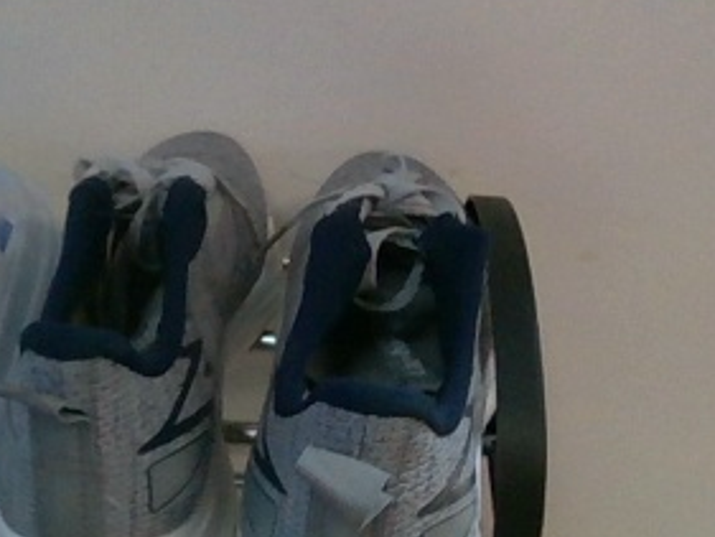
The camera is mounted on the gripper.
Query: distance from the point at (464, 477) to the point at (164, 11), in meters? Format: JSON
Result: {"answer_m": 0.268}
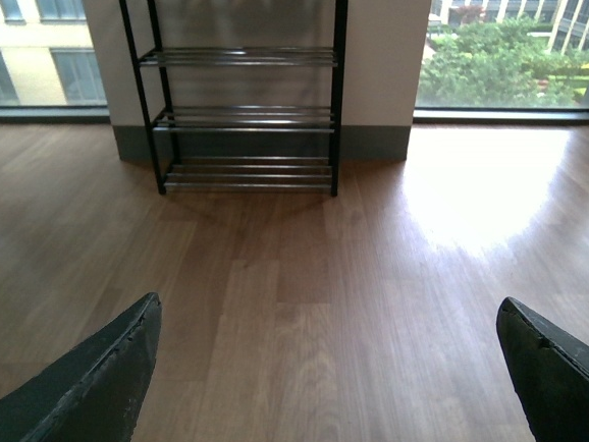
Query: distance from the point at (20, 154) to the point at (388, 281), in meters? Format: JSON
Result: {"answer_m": 1.296}
